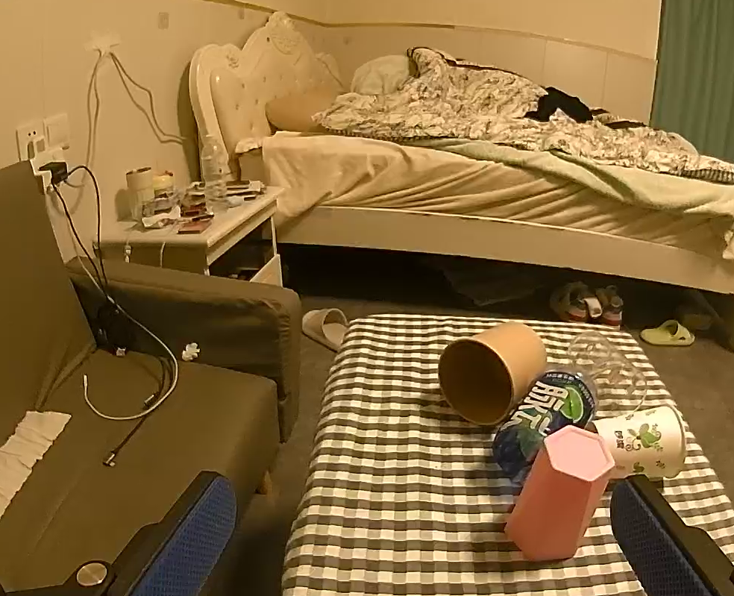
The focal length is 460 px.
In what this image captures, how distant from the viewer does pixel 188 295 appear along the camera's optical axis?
2.774 feet

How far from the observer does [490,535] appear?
314 mm

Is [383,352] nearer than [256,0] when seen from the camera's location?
Yes

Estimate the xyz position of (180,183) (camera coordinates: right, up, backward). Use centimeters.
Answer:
(-65.2, 40.6, -147.3)

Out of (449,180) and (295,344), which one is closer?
(295,344)

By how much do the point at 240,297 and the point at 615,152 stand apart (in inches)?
49.78

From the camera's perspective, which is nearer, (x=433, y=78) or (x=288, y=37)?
(x=433, y=78)

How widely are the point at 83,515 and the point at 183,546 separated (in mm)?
644

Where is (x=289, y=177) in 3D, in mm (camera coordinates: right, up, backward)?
(-267, 408, -1500)

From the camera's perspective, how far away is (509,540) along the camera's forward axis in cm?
30.8

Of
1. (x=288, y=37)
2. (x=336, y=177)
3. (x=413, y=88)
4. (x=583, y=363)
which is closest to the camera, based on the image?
(x=583, y=363)

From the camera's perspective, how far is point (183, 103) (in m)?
1.388

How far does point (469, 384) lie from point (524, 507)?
0.566ft

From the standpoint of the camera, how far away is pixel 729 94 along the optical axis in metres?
2.144

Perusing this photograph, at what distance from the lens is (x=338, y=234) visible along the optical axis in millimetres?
1526

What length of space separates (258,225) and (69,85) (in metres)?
0.738

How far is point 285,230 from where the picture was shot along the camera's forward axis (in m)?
1.560

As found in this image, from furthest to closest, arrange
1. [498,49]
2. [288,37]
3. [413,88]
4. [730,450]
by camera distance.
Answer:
[498,49] → [288,37] → [413,88] → [730,450]

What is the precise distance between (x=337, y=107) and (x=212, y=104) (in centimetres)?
47.0

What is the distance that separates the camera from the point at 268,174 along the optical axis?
150.3cm

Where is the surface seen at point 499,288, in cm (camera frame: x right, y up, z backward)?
(50.9, 4.2, -172.5)

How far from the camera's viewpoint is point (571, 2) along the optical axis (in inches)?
85.80

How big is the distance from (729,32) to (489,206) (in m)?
2.544
